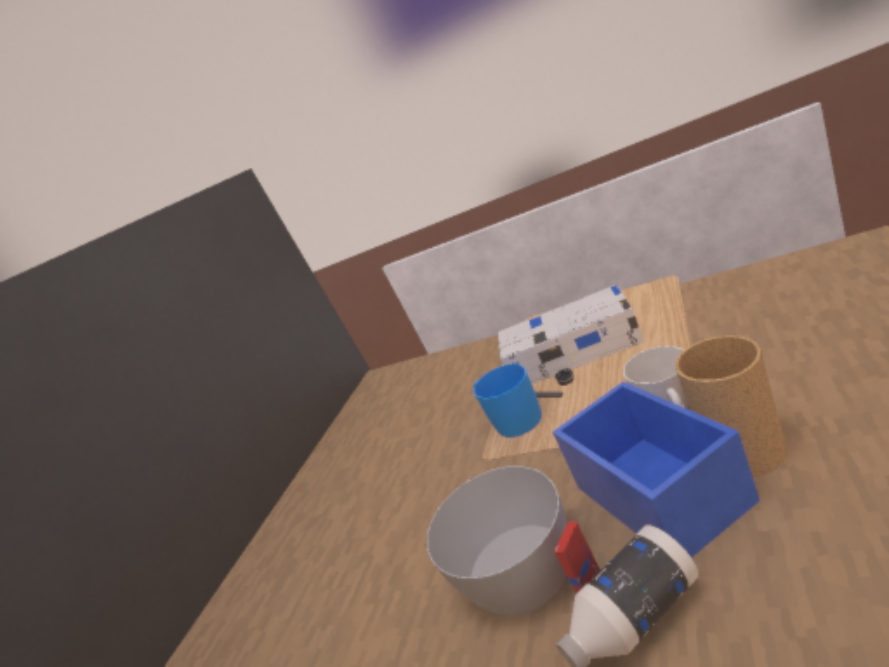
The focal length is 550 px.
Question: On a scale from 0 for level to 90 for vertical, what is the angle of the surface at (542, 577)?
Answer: 78°

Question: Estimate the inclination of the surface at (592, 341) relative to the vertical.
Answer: 0°

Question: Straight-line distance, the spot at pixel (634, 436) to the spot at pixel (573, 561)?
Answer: 240 mm

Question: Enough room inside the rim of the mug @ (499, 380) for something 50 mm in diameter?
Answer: yes

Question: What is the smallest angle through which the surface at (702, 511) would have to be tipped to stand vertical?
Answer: 0°

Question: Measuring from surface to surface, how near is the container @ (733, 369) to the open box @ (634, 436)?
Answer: 7 mm

